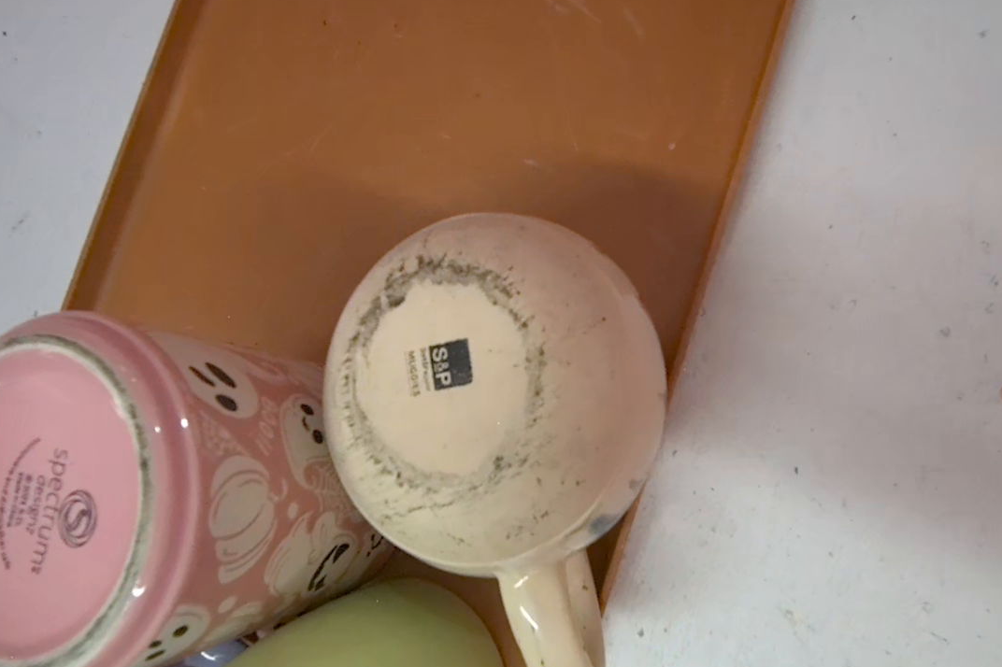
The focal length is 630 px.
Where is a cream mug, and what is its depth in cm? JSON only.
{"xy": [495, 373], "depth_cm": 15.1}
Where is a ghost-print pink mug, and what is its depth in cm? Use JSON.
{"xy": [128, 517], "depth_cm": 14.0}
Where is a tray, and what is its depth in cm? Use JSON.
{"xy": [470, 22], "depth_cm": 26.6}
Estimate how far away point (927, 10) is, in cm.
22.8
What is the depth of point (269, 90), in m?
0.286
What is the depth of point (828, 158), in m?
0.229
